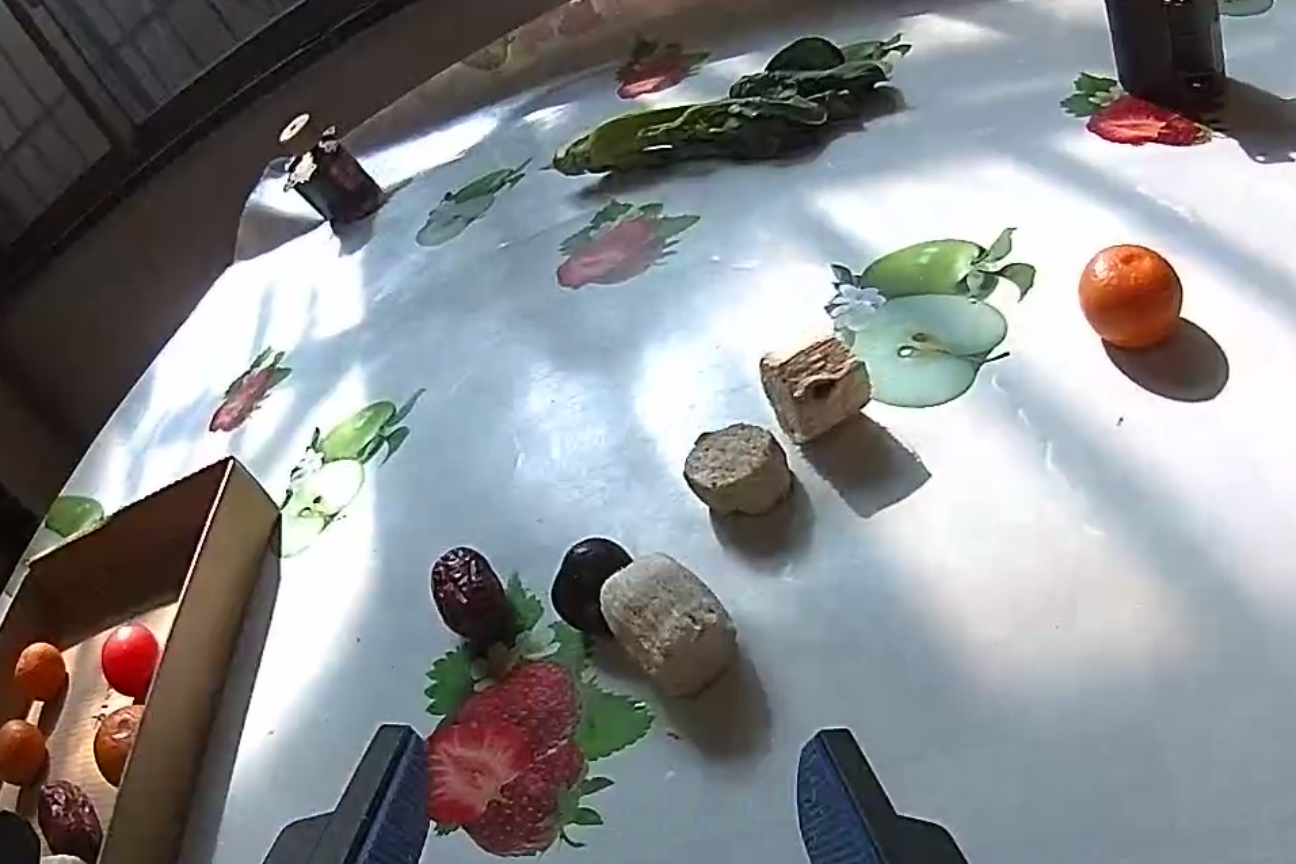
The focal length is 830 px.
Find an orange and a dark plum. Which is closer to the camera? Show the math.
Orange: at (1128, 295), depth: about 20.1 cm
Dark plum: at (590, 579), depth: about 22.9 cm
Depths: 20.1 < 22.9
Closer: orange
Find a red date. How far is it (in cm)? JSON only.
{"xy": [468, 593], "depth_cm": 25.1}
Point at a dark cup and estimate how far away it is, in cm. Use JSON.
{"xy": [1162, 33], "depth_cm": 25.6}
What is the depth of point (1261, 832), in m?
0.123
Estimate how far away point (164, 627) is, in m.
0.359
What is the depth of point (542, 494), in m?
0.293
